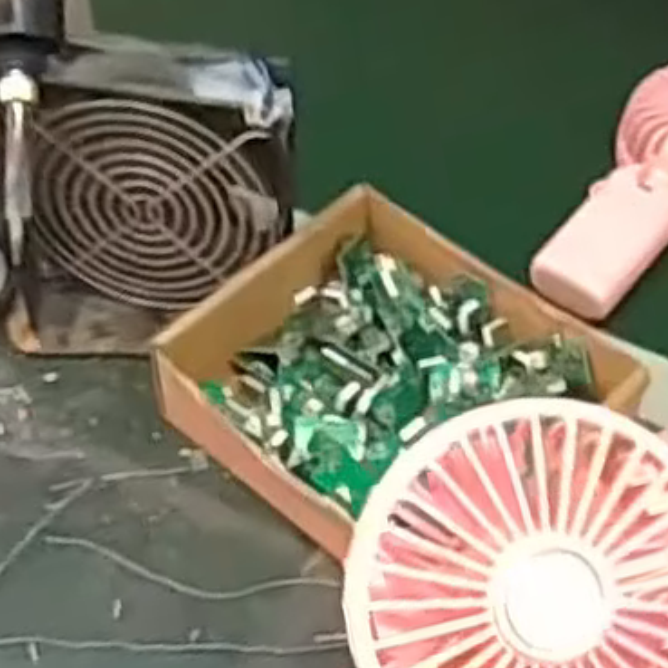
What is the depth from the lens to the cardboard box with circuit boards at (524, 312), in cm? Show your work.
Opposite edges: (152, 355), (648, 386)
Physical size parallel to the image plane ≈ 21.8 cm
Size in pixels = sqrt((648 - 152)^2 + (386 - 355)^2) = 497 px
Focal length ≈ 1220 px
Depth = focal length * physical size / size in pixels = 1220 * 21.8 / 497 = 53.5 cm
